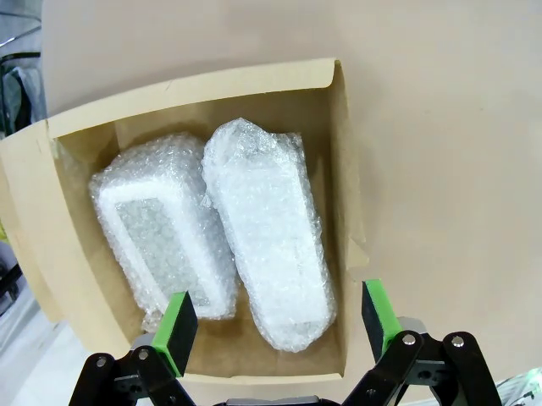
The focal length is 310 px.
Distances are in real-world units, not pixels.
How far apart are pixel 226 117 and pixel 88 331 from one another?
24.9 centimetres

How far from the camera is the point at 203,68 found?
0.22m

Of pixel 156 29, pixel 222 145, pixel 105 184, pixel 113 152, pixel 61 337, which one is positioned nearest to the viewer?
pixel 222 145

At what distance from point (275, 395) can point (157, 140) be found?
375 millimetres

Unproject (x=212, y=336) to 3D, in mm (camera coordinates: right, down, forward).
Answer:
(-61, 128, 284)

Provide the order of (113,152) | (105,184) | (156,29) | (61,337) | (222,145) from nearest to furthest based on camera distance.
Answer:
(222,145), (105,184), (156,29), (113,152), (61,337)

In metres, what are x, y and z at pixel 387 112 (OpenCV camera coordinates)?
(0.090, -0.076, 0.225)

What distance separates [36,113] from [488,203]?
1527 millimetres

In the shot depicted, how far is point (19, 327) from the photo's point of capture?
1.06 meters

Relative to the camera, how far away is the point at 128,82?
0.23m

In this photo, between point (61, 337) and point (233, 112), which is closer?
point (233, 112)

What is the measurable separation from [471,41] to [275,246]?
230 millimetres

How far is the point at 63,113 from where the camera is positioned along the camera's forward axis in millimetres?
151

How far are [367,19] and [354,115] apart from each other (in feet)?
0.26

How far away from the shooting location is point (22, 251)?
0.27 metres

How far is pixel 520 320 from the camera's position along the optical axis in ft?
1.02

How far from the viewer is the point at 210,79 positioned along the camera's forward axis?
140 millimetres

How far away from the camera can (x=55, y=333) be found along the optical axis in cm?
108.4

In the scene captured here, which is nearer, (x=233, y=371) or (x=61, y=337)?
(x=233, y=371)

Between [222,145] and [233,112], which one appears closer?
[222,145]

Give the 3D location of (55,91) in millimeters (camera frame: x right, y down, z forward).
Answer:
(-214, -113, 232)

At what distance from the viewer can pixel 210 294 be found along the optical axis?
239 mm

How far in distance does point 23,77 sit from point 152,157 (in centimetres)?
136.6
